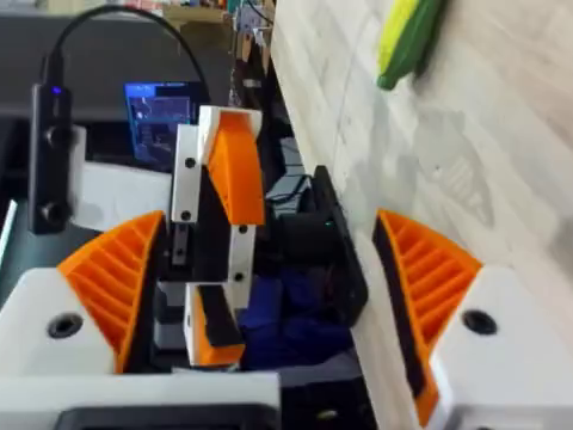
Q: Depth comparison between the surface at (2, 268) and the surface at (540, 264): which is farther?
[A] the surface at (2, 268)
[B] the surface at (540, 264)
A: [A]
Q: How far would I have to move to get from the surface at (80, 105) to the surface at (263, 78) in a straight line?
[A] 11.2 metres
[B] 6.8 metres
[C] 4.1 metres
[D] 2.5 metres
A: [D]
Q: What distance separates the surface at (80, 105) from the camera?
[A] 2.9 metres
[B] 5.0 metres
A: [A]
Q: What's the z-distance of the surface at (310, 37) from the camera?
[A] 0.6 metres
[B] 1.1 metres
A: [A]
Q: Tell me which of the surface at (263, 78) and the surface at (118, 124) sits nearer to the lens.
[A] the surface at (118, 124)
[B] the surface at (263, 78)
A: [B]
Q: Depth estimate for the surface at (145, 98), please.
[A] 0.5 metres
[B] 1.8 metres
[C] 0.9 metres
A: [B]
